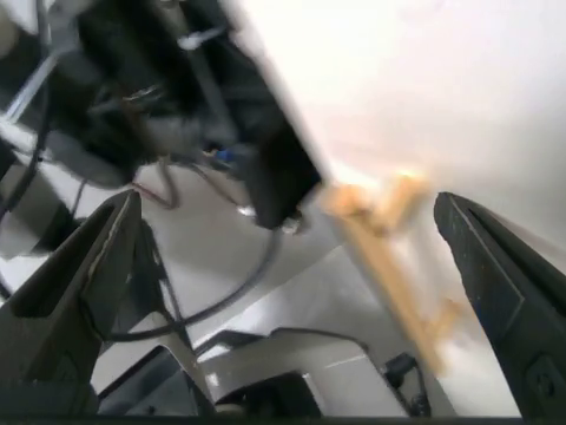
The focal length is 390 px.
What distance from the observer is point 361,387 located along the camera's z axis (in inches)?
22.38

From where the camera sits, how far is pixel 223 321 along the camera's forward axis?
1.02 m

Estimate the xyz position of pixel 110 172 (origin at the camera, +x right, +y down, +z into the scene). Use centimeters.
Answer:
(-12.1, -2.8, 26.4)

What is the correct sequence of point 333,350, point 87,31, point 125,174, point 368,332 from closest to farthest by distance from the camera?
point 87,31 → point 125,174 → point 333,350 → point 368,332

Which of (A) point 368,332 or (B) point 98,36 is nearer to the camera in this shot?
(B) point 98,36

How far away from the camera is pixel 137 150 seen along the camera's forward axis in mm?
255

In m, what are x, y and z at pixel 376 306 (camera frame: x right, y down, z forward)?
(0.200, 0.202, 0.847)

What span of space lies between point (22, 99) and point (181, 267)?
0.65m

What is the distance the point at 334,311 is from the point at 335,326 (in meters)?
0.04

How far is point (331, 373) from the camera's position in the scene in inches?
22.84

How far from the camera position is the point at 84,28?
0.656 ft

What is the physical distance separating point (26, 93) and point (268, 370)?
20.58 inches

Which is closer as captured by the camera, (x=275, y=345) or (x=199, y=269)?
(x=275, y=345)

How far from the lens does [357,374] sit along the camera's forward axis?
1.884ft

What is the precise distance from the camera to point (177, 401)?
1.376 feet

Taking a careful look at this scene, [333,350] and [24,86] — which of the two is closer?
[24,86]

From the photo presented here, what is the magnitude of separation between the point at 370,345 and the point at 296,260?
0.860ft

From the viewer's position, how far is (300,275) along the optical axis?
0.99 m

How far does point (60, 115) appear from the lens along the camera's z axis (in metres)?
0.24

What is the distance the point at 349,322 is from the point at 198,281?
0.35 m

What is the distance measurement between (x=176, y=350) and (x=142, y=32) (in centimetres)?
34.7

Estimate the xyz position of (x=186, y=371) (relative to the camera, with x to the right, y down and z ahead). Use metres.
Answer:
(-0.107, 0.176, 0.424)

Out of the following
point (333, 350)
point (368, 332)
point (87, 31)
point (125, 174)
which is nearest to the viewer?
point (87, 31)
